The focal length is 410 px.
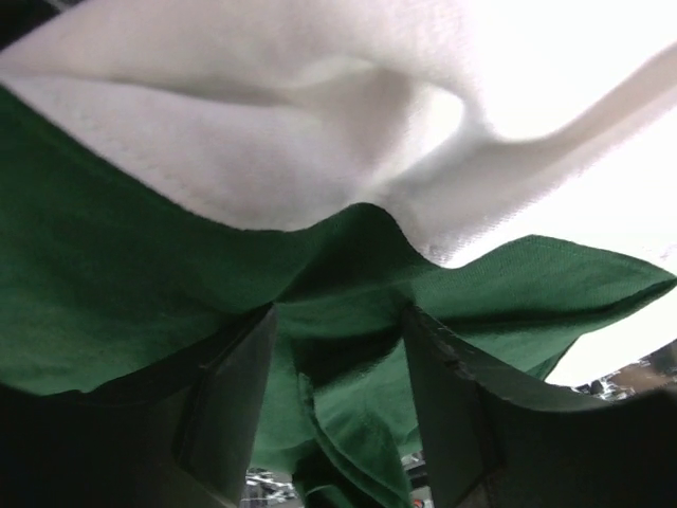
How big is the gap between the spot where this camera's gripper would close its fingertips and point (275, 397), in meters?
0.047

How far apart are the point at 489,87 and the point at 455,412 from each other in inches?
2.75

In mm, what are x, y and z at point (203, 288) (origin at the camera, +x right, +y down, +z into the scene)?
(-39, 9, 118)

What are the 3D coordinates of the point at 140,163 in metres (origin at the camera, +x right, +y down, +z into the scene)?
(-0.045, -0.021, 0.092)

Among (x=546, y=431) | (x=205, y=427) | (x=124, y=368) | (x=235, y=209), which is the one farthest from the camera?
(x=124, y=368)

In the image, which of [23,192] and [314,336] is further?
[314,336]

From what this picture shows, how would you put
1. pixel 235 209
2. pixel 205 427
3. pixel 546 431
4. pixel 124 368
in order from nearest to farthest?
pixel 546 431, pixel 205 427, pixel 235 209, pixel 124 368

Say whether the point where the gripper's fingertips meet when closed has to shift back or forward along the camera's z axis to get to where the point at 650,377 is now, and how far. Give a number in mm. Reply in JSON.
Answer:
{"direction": "forward", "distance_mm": 132}

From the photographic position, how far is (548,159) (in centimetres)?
10.3

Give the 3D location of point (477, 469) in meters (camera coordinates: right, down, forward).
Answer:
(0.024, 0.037, 0.071)

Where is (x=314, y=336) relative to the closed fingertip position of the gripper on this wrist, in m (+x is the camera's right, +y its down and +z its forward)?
(-0.007, 0.008, -0.005)

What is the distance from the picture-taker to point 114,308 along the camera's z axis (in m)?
0.120

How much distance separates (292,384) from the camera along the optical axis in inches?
6.34

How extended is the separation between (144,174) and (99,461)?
0.209 ft

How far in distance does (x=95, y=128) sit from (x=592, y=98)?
113 mm

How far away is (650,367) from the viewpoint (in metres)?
0.272

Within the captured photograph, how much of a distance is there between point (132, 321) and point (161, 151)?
0.058 metres

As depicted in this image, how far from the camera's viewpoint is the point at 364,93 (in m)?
0.091

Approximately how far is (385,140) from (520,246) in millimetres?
63

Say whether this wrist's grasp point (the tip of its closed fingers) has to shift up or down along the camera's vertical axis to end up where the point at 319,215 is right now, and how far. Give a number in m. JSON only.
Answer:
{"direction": "up", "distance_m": 0.030}

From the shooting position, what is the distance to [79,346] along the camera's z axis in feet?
0.413

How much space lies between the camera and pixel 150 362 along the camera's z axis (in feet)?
0.444

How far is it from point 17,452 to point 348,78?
0.082m

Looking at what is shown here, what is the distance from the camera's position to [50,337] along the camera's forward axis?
0.122 meters

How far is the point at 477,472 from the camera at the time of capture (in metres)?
0.071

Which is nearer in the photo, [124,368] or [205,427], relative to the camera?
[205,427]

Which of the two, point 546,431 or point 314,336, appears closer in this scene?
point 546,431
